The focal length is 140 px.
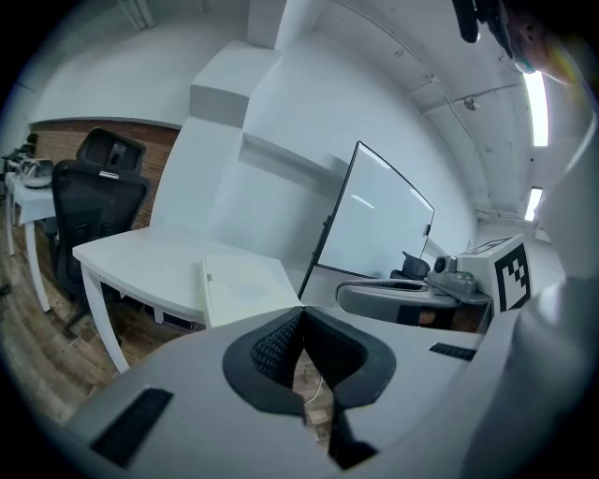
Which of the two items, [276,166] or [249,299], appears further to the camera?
[276,166]

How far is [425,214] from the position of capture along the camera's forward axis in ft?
3.688

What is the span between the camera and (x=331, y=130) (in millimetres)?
889

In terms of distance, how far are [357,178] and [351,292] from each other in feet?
3.026

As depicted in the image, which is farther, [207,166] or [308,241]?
[308,241]

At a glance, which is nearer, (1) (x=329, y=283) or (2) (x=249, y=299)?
(2) (x=249, y=299)

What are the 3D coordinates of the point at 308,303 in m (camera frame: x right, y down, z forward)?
(0.073, 0.606, 1.231)

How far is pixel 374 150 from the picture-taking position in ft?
3.336

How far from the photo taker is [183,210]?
0.699 meters

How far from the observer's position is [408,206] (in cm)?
102.8

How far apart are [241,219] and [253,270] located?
63.0 cm

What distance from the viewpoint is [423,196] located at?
3.541 ft

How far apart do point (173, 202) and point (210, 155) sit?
358 mm

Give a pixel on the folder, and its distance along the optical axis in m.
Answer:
[246,286], 0.358 m

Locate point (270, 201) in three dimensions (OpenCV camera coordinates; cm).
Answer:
(-21.8, -27.1, 101.4)

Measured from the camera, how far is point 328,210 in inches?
45.02

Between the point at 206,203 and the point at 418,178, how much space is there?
2002 millimetres

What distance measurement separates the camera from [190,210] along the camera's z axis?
0.710 meters
